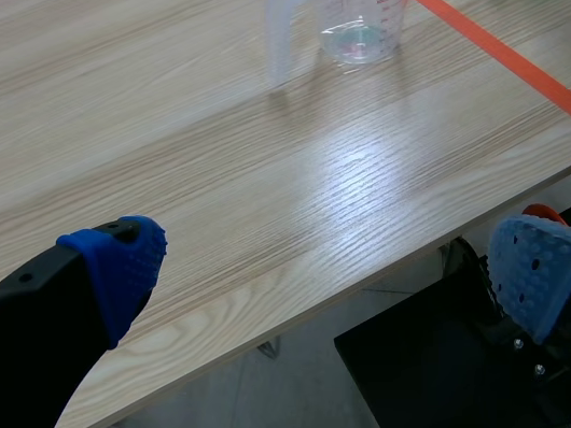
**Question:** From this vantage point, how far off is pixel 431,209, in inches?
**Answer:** The depth is 11.6 in.

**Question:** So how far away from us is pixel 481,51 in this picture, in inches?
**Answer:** Looks like 14.7 in.

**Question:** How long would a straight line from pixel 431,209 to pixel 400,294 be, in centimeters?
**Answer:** About 76.8 cm, straight-line.

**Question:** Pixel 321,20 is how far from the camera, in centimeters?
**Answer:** Approximately 35.9 cm.

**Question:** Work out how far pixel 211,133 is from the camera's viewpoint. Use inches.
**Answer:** Its depth is about 14.4 in.

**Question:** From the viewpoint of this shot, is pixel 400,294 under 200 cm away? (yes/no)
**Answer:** Yes

